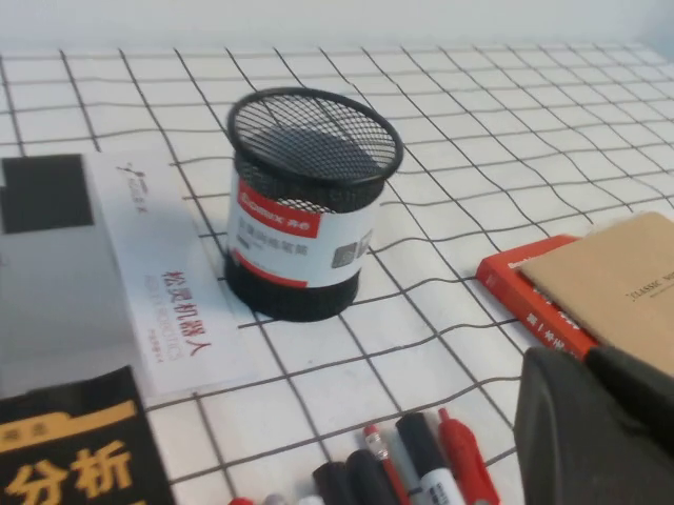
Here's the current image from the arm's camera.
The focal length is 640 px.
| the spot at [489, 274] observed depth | 0.391 m. |
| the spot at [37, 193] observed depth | 0.380 m. |
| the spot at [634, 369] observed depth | 0.103 m. |
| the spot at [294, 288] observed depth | 0.328 m. |
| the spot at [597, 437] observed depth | 0.081 m. |
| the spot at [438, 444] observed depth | 0.296 m. |
